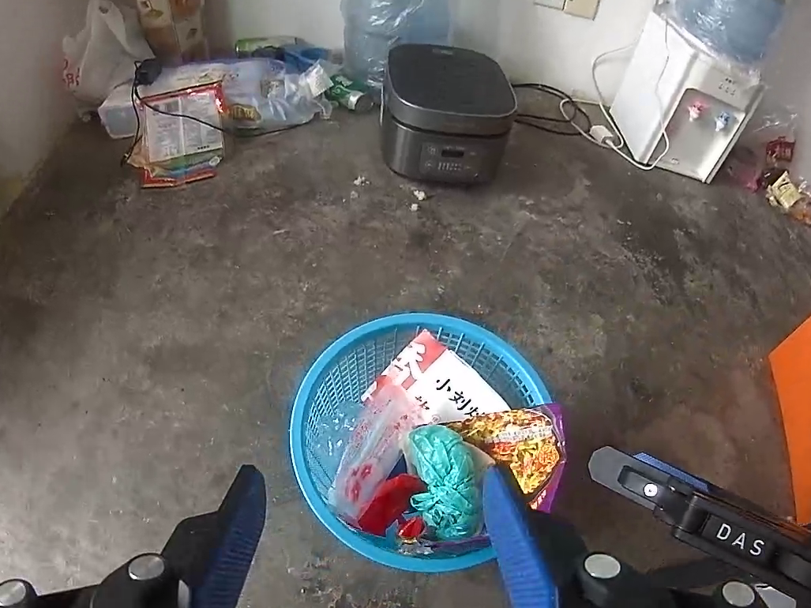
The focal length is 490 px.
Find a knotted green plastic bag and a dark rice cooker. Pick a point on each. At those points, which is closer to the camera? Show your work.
Knotted green plastic bag: at (450, 507), depth: about 41.3 cm
Dark rice cooker: at (445, 97), depth: about 74.3 cm
Compare the depths: 41.3 < 74.3
Answer: knotted green plastic bag
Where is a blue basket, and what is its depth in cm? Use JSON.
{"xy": [340, 375], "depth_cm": 47.3}
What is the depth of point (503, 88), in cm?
78.1
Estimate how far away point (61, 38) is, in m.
0.785
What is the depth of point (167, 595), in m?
0.073
